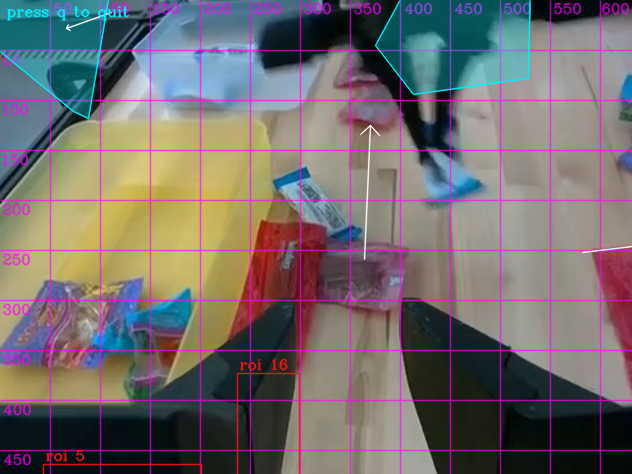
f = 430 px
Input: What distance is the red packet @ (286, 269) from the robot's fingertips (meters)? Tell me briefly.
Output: The fingertips are 0.195 m from the red packet @ (286, 269).
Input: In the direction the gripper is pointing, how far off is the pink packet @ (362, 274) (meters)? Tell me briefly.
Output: Around 0.176 m to go.
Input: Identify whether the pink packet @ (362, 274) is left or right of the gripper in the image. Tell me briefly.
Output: Right.
